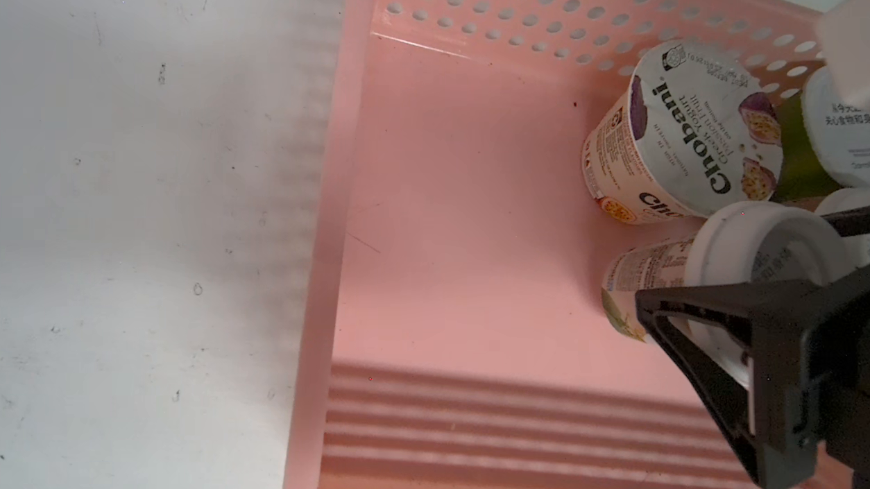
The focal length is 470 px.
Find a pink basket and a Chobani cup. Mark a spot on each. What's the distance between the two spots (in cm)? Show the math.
Pink basket: at (486, 422), depth ≈ 24.7 cm
Chobani cup: at (680, 152), depth ≈ 23.4 cm
Offset in the image plane ≈ 16.1 cm
Depth offset = 24.7 - 23.4 = 1.3 cm
Total distance = √(offset in the image plane² + depth offset²) = √(16.1² + 1.3²) = 16.2 cm
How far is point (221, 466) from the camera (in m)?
0.219
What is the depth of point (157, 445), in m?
0.215
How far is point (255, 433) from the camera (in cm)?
22.4
